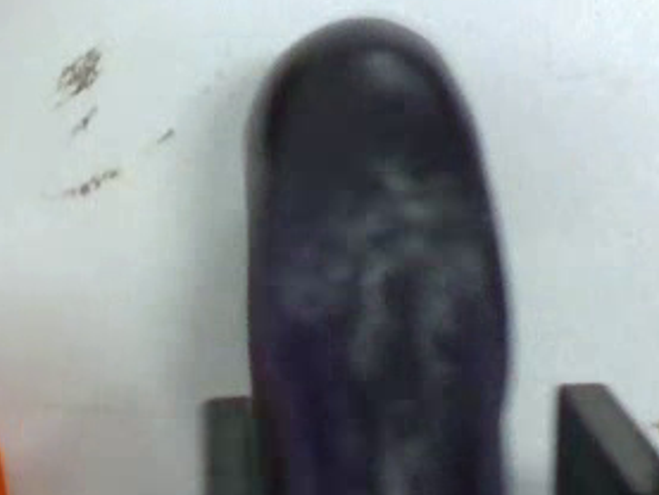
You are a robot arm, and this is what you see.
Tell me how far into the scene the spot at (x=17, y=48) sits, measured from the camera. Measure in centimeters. 25.0cm or so.
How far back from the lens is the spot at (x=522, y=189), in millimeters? It's 249mm away.
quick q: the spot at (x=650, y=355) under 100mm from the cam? No.
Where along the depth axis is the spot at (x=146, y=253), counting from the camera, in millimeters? 242mm.
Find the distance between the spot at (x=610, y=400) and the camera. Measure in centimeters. It's 19.1cm away.
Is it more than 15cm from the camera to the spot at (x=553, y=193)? Yes.
